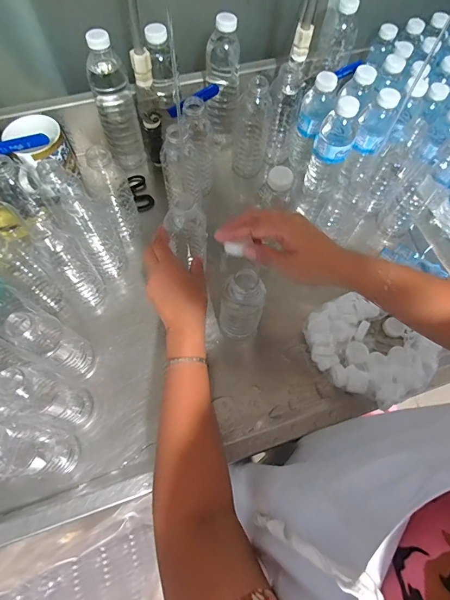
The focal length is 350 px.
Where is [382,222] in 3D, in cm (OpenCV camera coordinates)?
(27.9, -13.9, 62.1)

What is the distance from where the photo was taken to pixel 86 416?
0.495 metres

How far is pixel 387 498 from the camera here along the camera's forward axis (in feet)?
0.738

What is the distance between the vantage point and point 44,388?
1.633ft

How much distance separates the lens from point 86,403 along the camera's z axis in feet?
1.643

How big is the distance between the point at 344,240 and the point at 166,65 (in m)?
0.412

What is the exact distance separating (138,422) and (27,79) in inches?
25.01

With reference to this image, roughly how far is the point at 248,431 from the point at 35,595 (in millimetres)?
589

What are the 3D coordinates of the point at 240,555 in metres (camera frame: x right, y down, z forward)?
(0.013, 0.218, 0.299)

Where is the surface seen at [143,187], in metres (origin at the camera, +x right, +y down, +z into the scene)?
(-0.153, -0.210, 0.654)

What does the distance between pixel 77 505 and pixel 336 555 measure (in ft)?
1.194

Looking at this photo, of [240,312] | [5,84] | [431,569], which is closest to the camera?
[431,569]

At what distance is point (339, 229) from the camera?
643 mm

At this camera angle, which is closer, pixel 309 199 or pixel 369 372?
pixel 369 372

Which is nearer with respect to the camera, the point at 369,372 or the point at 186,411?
the point at 186,411

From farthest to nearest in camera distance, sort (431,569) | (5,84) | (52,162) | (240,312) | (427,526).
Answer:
(5,84) > (52,162) > (240,312) > (427,526) > (431,569)

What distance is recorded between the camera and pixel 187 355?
403 mm

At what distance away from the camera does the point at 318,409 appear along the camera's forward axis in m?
0.492

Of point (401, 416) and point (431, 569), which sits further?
point (401, 416)

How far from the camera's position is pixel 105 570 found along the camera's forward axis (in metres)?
0.702

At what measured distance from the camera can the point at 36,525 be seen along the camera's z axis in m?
0.426

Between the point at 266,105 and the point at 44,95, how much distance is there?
1.411 feet

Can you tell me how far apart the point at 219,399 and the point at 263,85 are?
471 millimetres
